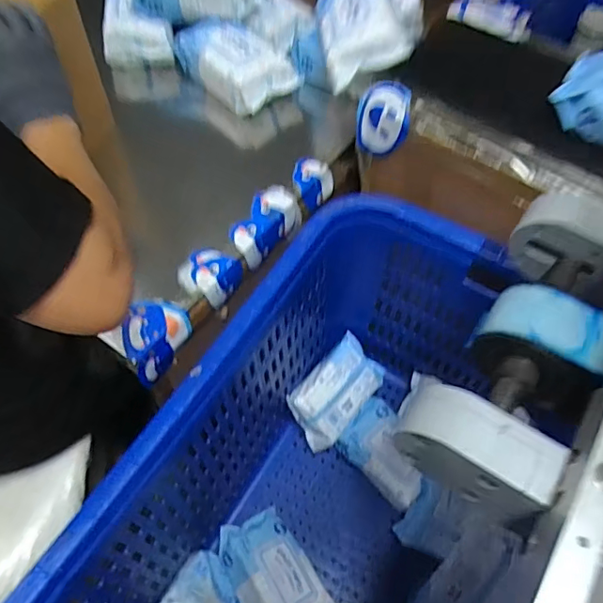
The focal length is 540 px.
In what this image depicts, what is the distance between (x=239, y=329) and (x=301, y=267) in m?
0.123

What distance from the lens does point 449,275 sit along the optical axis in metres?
0.723

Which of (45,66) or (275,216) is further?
(275,216)

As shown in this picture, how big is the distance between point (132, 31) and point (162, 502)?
643 mm

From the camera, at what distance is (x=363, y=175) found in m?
0.731

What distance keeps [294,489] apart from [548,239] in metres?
0.571

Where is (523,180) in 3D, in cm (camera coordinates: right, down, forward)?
(25.3, -13.8, 61.1)

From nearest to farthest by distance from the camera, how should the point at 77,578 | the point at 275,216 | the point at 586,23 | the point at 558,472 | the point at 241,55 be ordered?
the point at 558,472 < the point at 77,578 < the point at 275,216 < the point at 241,55 < the point at 586,23

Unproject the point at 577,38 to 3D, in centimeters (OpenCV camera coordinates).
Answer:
(65.3, -62.4, 127.1)

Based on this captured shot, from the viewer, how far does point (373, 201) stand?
0.693 metres

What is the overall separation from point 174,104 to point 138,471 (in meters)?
0.612

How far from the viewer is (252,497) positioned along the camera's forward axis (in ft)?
2.768

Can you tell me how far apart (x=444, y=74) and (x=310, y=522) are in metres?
0.707

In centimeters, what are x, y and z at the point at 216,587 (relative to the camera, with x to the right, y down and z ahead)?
(-11.6, 39.0, 73.2)

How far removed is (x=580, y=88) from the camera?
1.937 ft

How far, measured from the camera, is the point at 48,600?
476 mm

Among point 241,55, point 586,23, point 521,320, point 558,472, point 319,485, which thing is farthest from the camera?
point 586,23

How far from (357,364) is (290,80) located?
448 millimetres

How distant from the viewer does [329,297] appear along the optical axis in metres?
0.810

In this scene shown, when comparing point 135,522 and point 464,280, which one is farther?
point 464,280

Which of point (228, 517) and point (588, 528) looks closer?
point (588, 528)

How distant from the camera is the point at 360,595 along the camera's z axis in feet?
2.558

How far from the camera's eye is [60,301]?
0.376 metres
